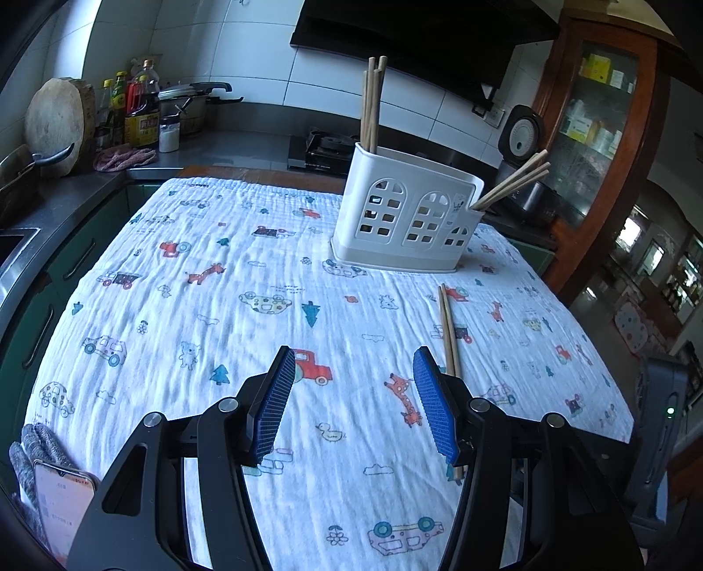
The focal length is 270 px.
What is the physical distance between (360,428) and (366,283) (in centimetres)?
18.0

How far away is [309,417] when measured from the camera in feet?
0.593

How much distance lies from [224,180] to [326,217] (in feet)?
0.738

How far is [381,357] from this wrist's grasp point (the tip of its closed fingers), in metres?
0.120

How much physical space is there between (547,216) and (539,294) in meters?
0.744

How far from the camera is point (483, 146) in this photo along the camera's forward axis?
1137 millimetres

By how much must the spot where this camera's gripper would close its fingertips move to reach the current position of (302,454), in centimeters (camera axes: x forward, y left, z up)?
(2.6, 3.6, -8.2)

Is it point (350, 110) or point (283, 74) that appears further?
point (350, 110)

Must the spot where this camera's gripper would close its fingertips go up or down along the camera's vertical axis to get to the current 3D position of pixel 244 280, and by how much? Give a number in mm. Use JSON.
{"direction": "up", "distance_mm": 38}

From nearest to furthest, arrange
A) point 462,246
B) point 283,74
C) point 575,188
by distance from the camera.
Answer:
1. point 462,246
2. point 283,74
3. point 575,188

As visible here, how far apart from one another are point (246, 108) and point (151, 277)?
927 mm

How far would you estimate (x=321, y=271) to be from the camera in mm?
319

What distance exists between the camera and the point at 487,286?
401 mm

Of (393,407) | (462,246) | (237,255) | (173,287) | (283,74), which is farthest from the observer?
(283,74)

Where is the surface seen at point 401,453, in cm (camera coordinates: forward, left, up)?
(17.4, -3.5, -12.8)

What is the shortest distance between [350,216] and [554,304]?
1.449 ft

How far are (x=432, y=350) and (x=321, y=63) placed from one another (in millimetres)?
1086

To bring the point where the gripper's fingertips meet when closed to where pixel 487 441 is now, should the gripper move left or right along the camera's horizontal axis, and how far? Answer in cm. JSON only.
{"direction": "right", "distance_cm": 3.6}

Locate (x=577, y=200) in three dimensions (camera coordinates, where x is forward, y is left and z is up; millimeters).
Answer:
(899, -1042, 387)

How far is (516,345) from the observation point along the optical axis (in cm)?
30.4

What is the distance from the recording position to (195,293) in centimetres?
23.6

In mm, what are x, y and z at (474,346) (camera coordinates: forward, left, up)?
(283, -137, -72)

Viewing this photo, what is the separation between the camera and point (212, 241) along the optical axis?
308 mm

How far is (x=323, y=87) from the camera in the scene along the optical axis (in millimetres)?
864

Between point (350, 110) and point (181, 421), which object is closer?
point (181, 421)

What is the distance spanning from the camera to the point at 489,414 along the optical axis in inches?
2.73

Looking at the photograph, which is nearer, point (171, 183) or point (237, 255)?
point (237, 255)
